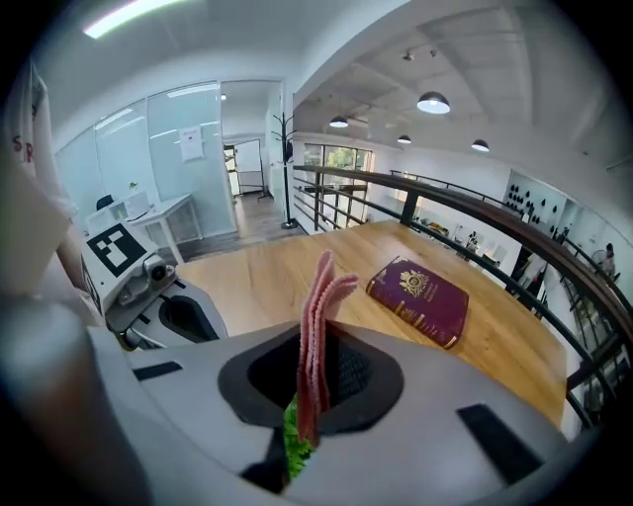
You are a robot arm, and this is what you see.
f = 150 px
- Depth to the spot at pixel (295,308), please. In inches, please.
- 12.2 inches.
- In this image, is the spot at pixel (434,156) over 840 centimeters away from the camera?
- No.
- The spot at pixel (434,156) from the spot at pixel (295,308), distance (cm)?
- 624.7 centimeters.
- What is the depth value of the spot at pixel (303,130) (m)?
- 3.870 meters.
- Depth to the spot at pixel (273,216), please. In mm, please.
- 2839 millimeters.
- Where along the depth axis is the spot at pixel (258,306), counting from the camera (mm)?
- 309 millimeters.
